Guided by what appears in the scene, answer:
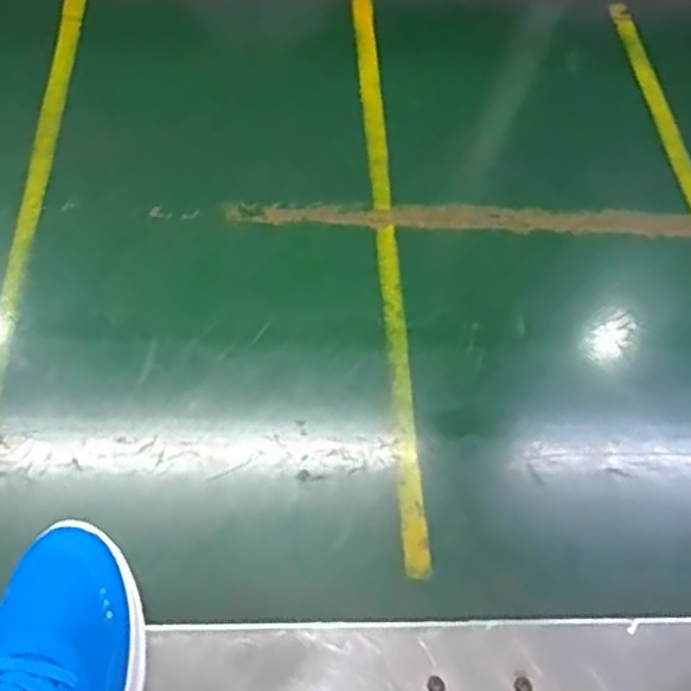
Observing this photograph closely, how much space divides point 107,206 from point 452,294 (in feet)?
1.134

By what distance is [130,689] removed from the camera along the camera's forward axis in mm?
504

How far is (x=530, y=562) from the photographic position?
62.4 cm

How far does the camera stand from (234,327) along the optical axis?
26.92 inches

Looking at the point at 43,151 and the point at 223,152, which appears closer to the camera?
the point at 43,151

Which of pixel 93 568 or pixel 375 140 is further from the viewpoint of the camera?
pixel 375 140

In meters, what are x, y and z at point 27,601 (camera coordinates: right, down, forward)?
(-0.204, 0.163, 0.493)

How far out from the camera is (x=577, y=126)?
1185 millimetres

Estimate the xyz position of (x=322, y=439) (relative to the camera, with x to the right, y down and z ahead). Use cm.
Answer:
(-2.0, 7.7, 65.3)

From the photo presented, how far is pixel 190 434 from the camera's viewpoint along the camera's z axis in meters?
0.635

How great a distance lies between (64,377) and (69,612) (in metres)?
0.216

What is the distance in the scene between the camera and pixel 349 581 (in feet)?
1.954

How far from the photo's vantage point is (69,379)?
2.111 ft

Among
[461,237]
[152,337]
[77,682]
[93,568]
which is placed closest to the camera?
[77,682]

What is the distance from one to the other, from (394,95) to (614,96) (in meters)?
0.330

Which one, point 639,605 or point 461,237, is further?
point 461,237

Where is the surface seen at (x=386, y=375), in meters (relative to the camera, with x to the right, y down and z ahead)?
(0.035, 0.025, 0.688)

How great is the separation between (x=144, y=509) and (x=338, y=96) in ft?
2.451

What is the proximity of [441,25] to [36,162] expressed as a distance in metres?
0.579

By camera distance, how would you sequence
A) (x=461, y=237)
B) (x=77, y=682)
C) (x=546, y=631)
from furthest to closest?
(x=461, y=237)
(x=546, y=631)
(x=77, y=682)

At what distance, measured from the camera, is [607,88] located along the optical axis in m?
1.132

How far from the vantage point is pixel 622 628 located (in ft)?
1.945
